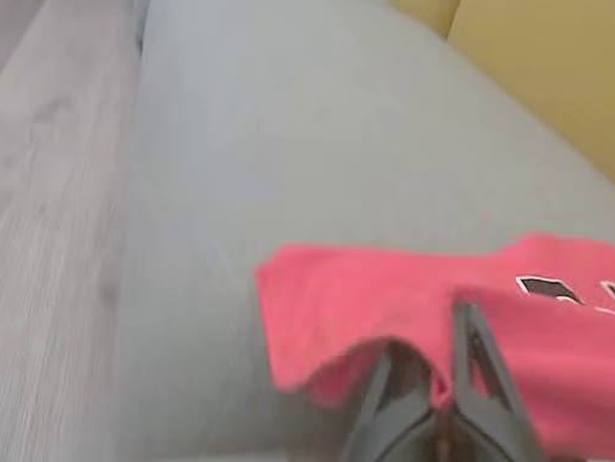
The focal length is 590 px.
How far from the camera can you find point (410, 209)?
0.473 m

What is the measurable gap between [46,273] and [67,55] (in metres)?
1.057

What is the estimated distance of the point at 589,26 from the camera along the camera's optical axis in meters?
0.879

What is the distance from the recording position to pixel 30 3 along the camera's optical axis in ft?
7.120

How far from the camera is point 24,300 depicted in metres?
0.862

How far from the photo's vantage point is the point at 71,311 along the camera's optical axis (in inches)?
34.00

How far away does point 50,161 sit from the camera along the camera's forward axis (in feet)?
4.025

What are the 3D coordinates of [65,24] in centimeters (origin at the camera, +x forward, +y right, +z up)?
(206.0, -72.7, 63.2)

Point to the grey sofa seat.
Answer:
(294, 128)

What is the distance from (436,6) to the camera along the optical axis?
4.514ft

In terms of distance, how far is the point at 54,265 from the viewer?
0.944 meters

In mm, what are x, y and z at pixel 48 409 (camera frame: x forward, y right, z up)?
(705, -279, -198)
